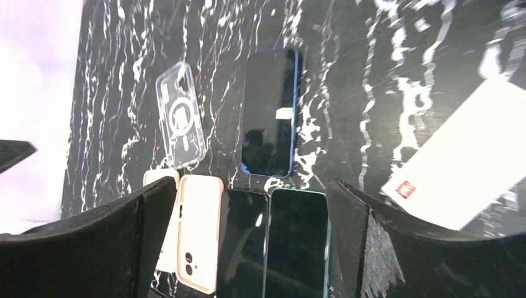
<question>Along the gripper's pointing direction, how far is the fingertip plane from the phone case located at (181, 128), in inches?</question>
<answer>8.1 inches</answer>
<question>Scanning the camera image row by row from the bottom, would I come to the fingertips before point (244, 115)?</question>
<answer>Yes</answer>
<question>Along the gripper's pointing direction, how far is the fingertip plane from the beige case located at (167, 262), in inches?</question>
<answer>2.0 inches</answer>
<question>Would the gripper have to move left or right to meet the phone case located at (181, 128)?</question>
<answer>Left</answer>
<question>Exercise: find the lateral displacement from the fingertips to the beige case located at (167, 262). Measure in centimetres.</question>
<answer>13.8 centimetres left</answer>
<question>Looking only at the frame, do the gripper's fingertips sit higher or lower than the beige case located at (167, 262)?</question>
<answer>Higher</answer>
